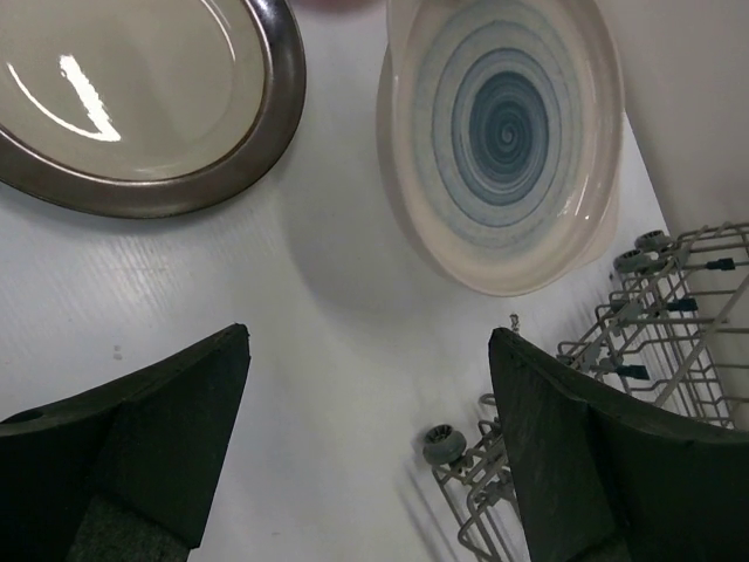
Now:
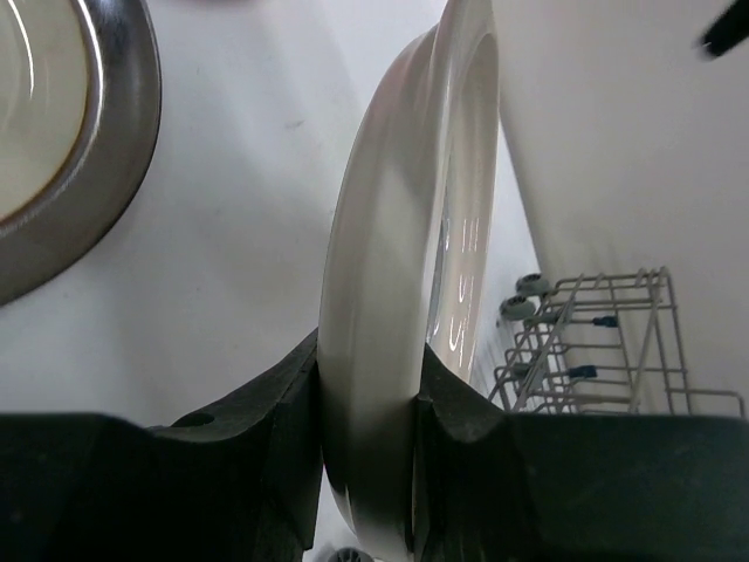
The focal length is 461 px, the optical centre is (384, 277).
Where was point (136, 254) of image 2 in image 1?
[292, 188]
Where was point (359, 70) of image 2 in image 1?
hidden
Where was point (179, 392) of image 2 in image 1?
[318, 283]
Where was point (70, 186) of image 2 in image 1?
[254, 138]
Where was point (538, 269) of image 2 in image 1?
[665, 229]
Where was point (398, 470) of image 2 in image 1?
moved
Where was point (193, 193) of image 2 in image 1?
[329, 149]
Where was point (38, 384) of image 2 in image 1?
[236, 262]
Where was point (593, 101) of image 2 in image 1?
[714, 46]
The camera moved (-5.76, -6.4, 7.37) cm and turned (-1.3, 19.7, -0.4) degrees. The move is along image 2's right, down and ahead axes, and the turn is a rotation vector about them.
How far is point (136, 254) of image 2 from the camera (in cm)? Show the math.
Match in image 1: (292, 188)
Lens distortion: small
Corrected for the turn = (292, 188) rotated by (1.3, -19.7, 0.4) degrees = (107, 162)
Shift in y = 162 − 254 = -92 px
Pixels from centre = 162 − 277 = -115 px
Depth = (focal length × move down − pixels from centre × move ahead) ÷ shift = (461 × (-6.4) − (-115) × 7.37) ÷ (-92) = (-2950.4 − (-847.55)) ÷ (-92) = -2102.85 ÷ (-92) = 22.9 cm
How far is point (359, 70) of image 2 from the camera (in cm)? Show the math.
Match in image 1: hidden, so can't triangulate
Depth by eye ≈ 36.4 cm
